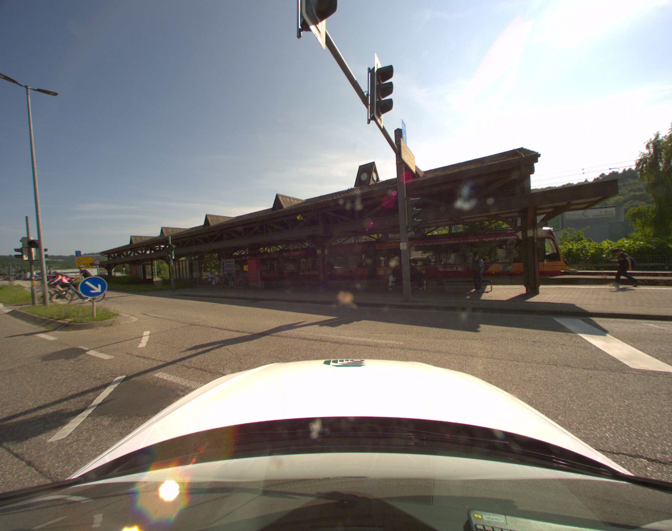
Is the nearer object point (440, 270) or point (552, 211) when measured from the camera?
point (552, 211)

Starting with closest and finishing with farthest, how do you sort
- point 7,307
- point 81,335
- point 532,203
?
point 81,335 < point 532,203 < point 7,307

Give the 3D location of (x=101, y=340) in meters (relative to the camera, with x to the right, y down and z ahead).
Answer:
(-5.44, 1.72, 5.73)

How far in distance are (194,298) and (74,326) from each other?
6.99 meters

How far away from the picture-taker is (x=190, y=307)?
10350mm

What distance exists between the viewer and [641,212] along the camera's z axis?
75.3ft

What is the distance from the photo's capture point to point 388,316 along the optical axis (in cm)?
717

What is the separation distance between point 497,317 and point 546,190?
4.63 meters

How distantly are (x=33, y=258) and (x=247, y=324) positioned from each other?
45.1ft

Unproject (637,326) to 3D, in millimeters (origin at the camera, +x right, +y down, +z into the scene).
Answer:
(6311, 1305, 5347)

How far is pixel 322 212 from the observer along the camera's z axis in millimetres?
14798

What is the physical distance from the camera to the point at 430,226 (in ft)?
42.2

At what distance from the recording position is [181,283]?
807 inches

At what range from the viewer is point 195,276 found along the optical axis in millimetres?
19776

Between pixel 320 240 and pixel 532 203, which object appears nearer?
pixel 532 203

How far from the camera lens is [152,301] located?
42.2 ft

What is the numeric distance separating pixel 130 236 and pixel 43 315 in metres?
33.9

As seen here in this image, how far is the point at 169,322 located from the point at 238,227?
15.3 metres

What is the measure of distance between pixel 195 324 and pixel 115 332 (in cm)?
177

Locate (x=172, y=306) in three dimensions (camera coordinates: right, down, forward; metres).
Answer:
(-7.36, 1.82, 10.97)

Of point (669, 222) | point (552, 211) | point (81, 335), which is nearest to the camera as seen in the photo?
point (81, 335)

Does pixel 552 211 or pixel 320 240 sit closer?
pixel 552 211

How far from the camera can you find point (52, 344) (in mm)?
5520
